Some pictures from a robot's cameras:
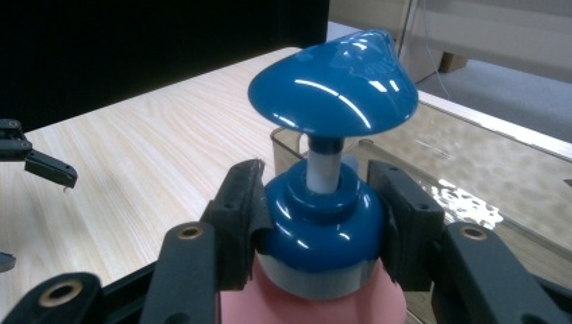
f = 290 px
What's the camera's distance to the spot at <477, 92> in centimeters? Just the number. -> 181.7
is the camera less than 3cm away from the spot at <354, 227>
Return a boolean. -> false
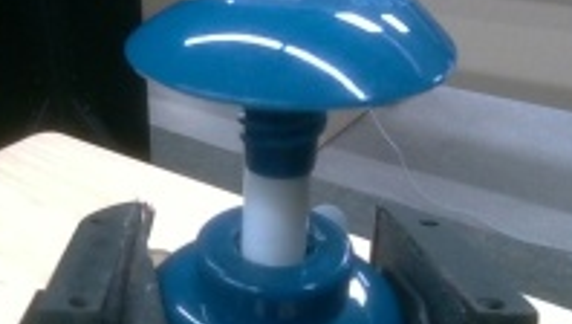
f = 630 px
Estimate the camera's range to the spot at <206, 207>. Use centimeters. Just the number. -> 54.7
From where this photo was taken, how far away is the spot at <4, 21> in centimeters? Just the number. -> 131.1
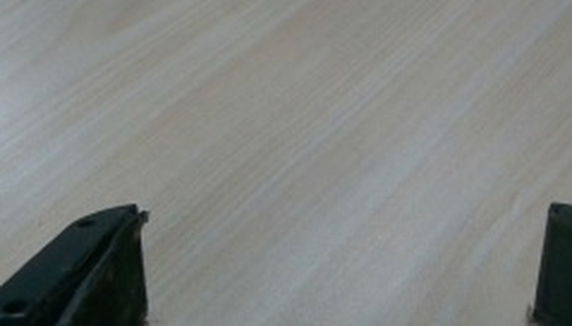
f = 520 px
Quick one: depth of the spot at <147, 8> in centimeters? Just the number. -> 22.1
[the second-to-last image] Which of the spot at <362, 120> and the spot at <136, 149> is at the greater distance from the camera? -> spot at <362, 120>
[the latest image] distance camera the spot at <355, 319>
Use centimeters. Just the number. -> 13.2
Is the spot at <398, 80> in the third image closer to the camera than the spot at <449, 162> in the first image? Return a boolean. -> true
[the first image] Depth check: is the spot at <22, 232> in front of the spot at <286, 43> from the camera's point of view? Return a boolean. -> true
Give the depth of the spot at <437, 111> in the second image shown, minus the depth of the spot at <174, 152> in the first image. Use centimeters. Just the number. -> 193.1
